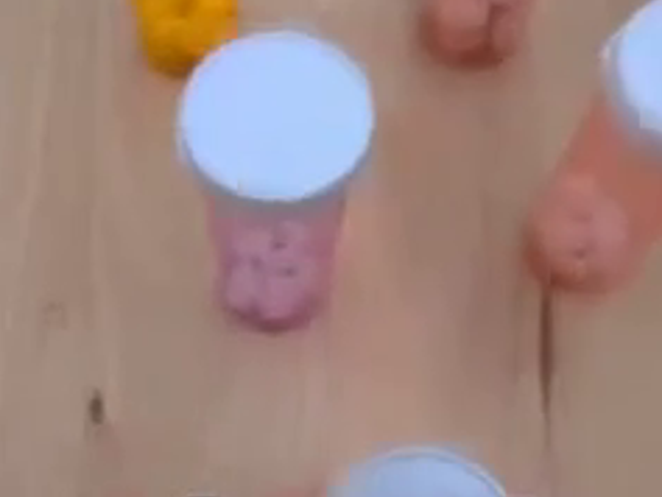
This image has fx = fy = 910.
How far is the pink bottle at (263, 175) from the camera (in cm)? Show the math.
Actual size ≈ 2.3 cm
Opposite edges: (180, 153), (345, 198)
Size in pixels = sqrt((345 - 180)^2 + (198 - 153)^2) = 171 px
Depth = focal length * actual size / size in pixels = 910 * 2.3 / 171 = 12.2 cm
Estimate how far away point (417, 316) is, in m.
0.18
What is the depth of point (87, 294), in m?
0.18
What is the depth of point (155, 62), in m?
0.19
